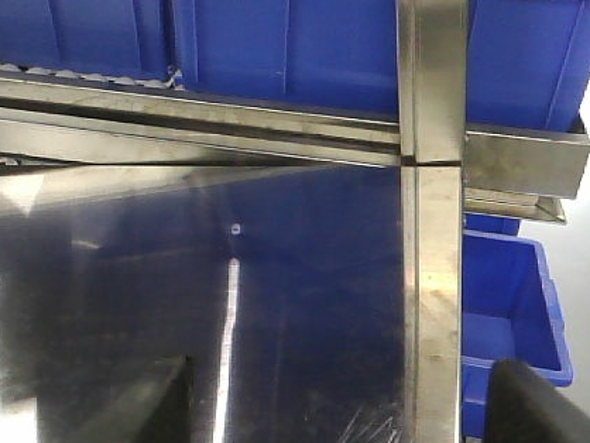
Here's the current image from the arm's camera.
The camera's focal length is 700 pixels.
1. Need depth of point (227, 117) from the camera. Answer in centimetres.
77 cm
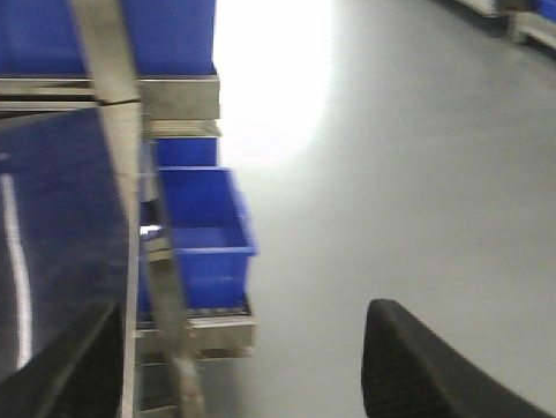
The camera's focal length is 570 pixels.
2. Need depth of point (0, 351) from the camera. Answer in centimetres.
44 cm
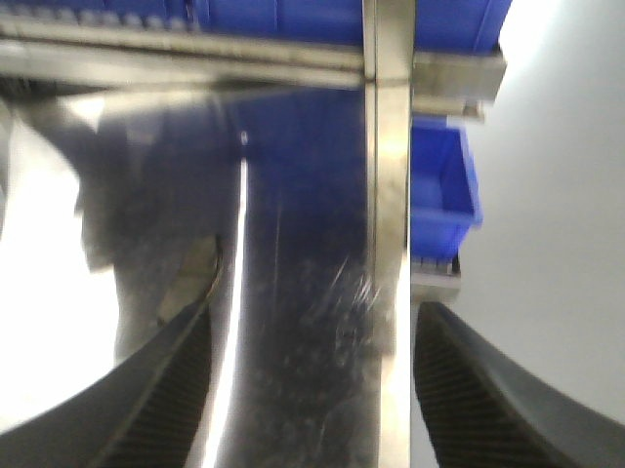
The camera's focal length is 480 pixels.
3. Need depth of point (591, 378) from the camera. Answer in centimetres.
115 cm
